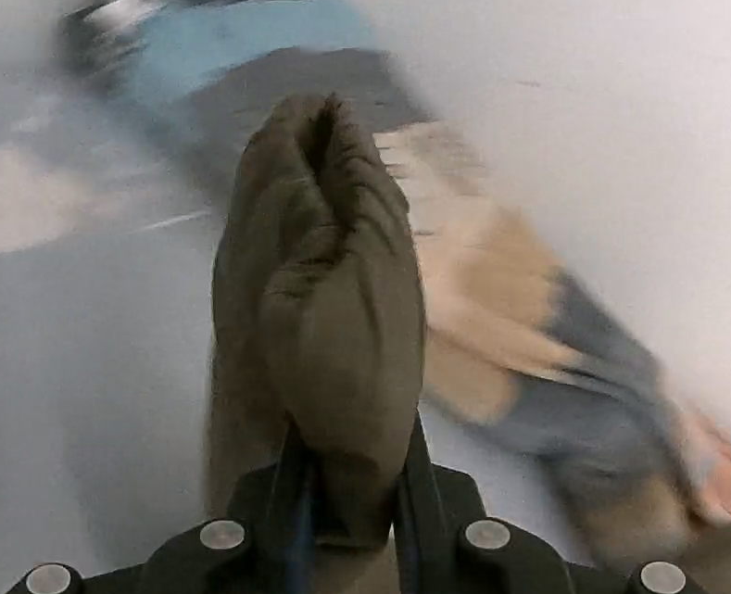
Which of these is closer to the viewer: the spot at (541, 21) or the spot at (177, 347)? spot at (177, 347)
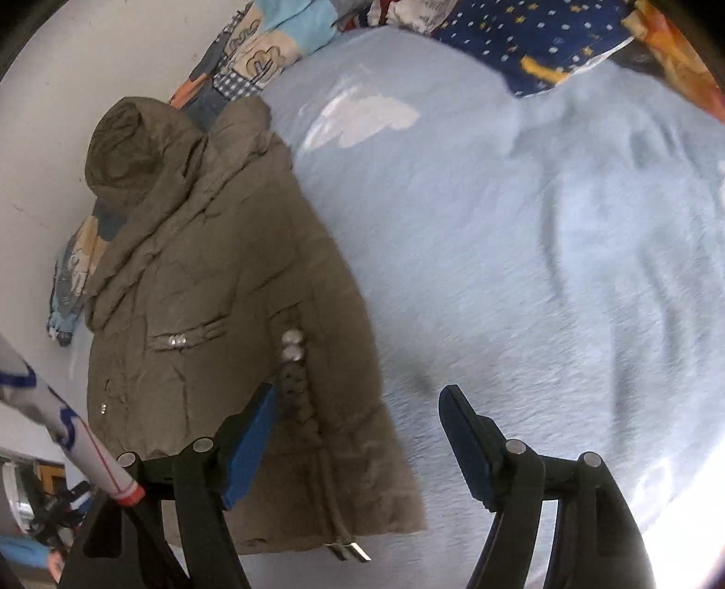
Which of these is closer to the viewer: the spot at (244, 246) or the spot at (289, 509)? spot at (289, 509)
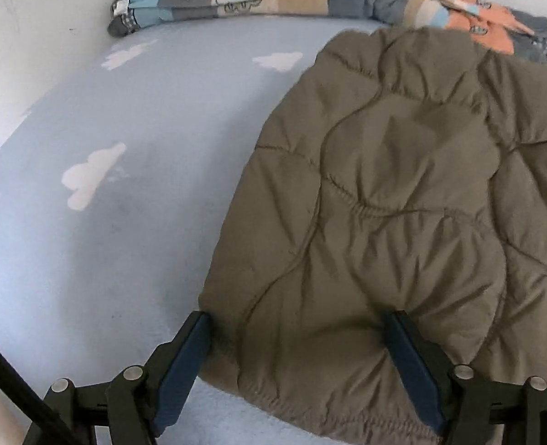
Which of these is closer to the viewer: the spot at (469, 148) or the spot at (146, 190)? spot at (469, 148)
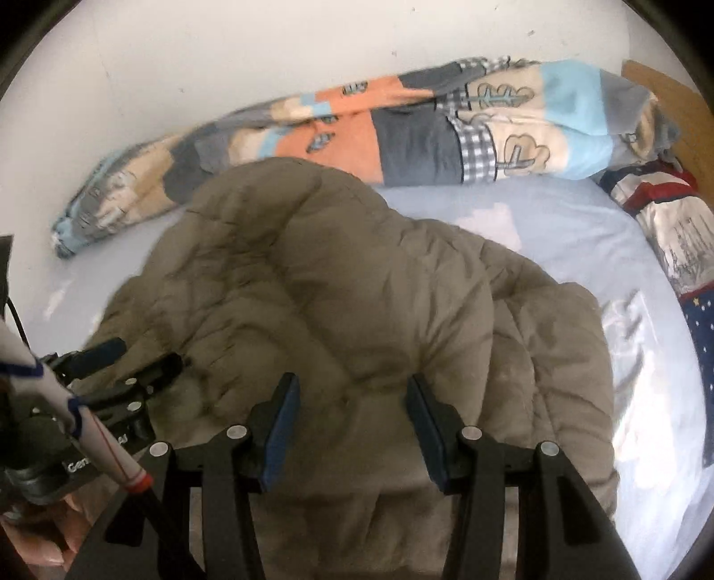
Which of these is closer to the viewer: the spot at (243, 430) or the spot at (132, 195)? spot at (243, 430)
